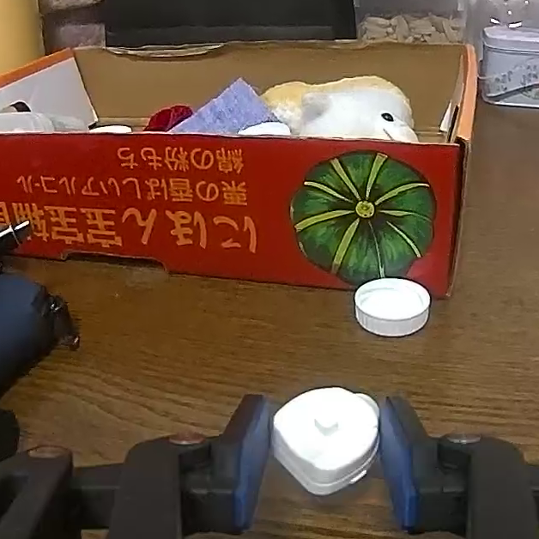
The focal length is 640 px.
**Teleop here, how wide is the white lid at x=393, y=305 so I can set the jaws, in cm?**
3 cm.

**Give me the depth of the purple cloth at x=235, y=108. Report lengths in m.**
0.38 m.

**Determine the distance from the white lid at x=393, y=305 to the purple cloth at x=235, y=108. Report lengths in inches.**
7 in.

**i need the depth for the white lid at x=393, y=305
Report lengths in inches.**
10 in.

